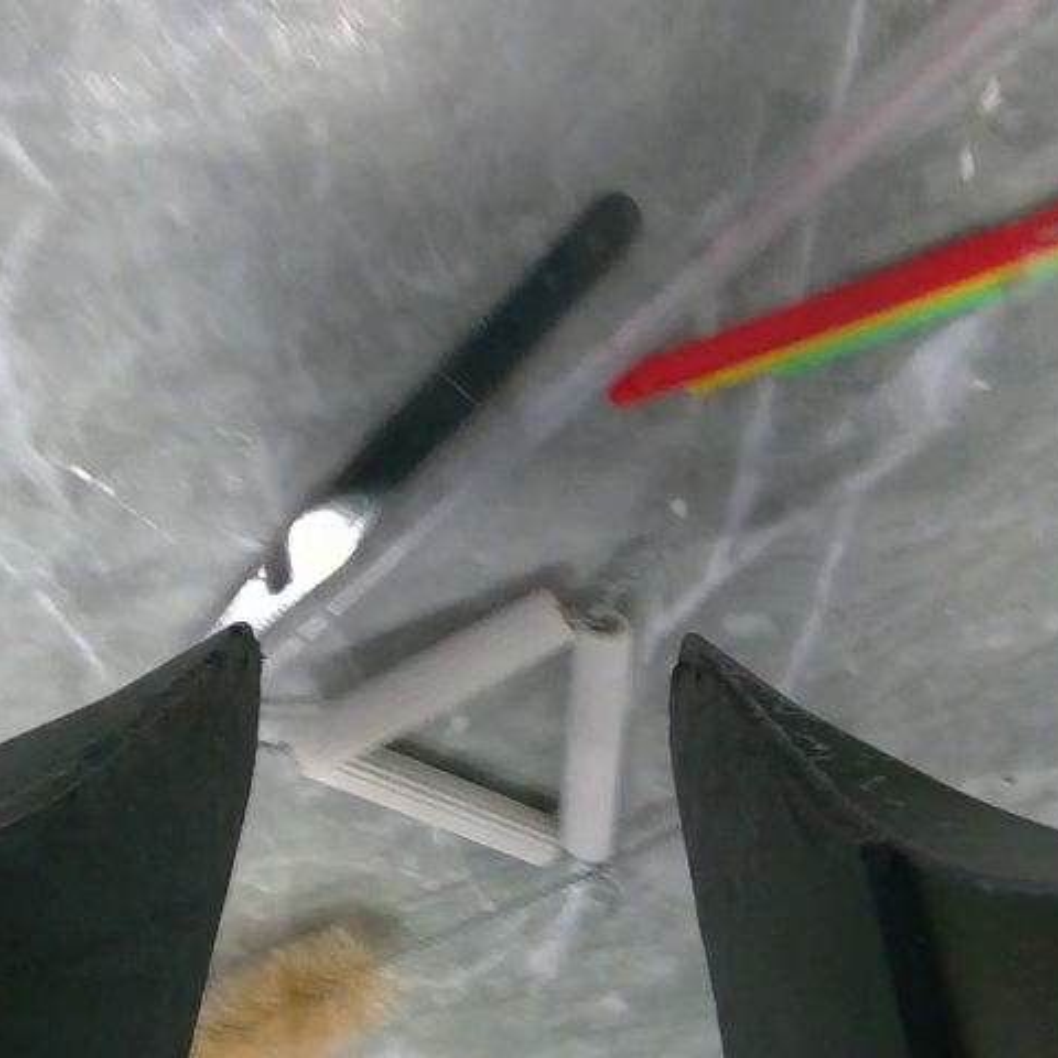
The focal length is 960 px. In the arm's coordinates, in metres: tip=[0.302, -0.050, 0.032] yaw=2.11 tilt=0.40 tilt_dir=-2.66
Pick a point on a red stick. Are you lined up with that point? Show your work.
Red stick: pixel (1028, 247)
Going straight down, the gripper lands at: (468, 569)
Offset right in the picture ≈ 0.082 m
Offset up in the picture ≈ 0.058 m
Picture right, in the arm's axes = (cos(yaw), sin(yaw)) = (cos(2.11), sin(2.11)) = (-0.513, 0.858)
Picture up, in the arm's axes = (-sin(yaw), cos(yaw)) = (-0.858, -0.513)
Move = offset right × picture right + offset up × picture up = 0.082 × (-0.513, 0.858) + 0.058 × (-0.858, -0.513) = (-0.092, 0.041) m
Goal = tip + move = (0.302, -0.050) + (-0.092, 0.041) = (0.210, -0.009) m
Distance to move = √((-0.092)² + 0.041²) = 0.101 m
Lined up (within 0.02 m)? 0.101 ≥ 0.02, so no
